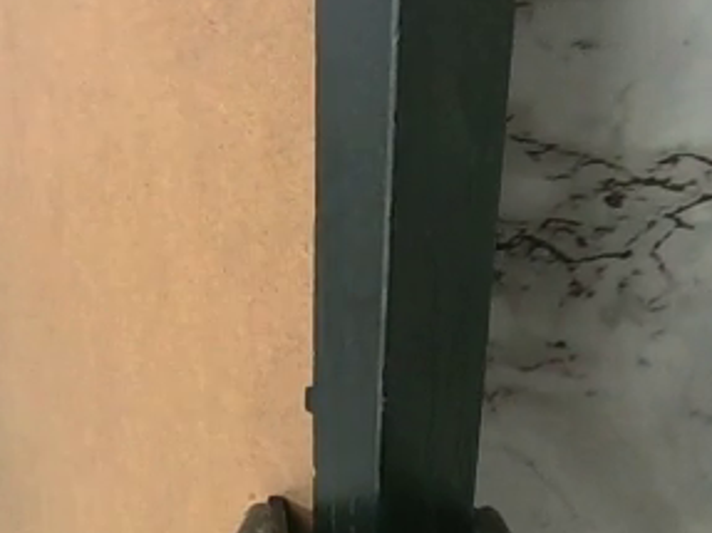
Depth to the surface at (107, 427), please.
20.8 centimetres
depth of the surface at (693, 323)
14.2 centimetres
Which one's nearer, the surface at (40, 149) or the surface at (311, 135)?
the surface at (311, 135)
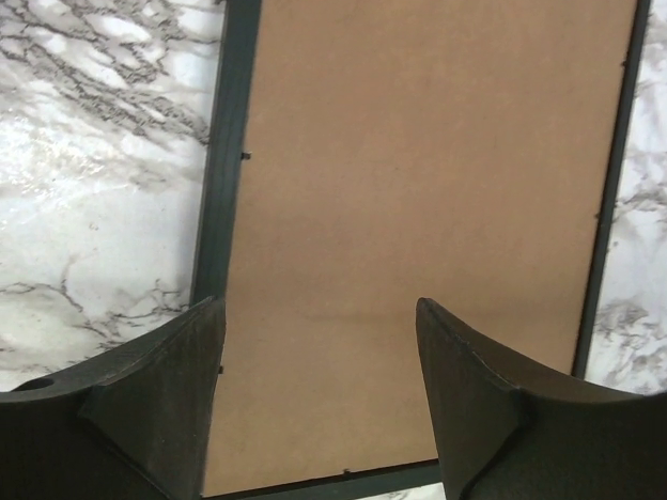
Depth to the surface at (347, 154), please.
24.6 centimetres
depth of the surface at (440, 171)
27.7 centimetres
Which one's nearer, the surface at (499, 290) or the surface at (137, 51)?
the surface at (137, 51)
